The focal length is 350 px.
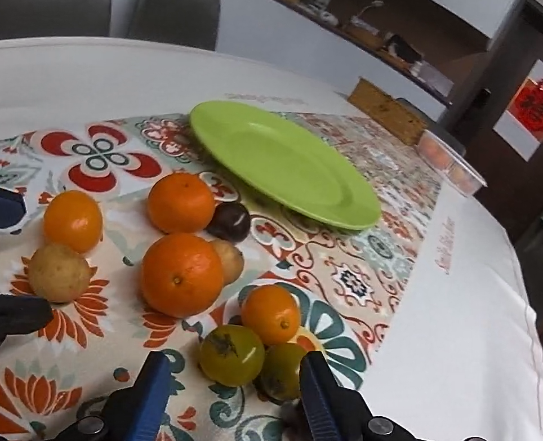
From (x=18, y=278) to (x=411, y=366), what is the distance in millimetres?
258

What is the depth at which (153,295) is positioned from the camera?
0.482ft

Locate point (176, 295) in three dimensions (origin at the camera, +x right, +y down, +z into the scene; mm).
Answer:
(-41, 33, 145)

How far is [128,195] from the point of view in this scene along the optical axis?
219 millimetres

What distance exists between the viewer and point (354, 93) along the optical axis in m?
1.08

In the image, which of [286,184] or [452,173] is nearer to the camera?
[286,184]

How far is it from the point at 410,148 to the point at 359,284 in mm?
870

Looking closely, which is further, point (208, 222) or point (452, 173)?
point (452, 173)

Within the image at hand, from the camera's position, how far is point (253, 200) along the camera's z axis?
0.29 meters

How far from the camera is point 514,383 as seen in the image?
0.974ft

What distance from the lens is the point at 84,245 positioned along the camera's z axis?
148 millimetres

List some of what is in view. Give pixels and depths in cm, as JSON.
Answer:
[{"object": "dark fruit", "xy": [294, 421], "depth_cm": 15.0}]

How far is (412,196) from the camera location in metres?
0.57

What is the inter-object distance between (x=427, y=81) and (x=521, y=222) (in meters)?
1.17

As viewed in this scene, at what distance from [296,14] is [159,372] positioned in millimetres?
1979

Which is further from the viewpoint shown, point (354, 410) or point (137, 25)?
point (137, 25)

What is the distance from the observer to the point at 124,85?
36.4 cm

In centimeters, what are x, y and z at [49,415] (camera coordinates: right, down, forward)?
(-8.4, 7.2, 9.6)
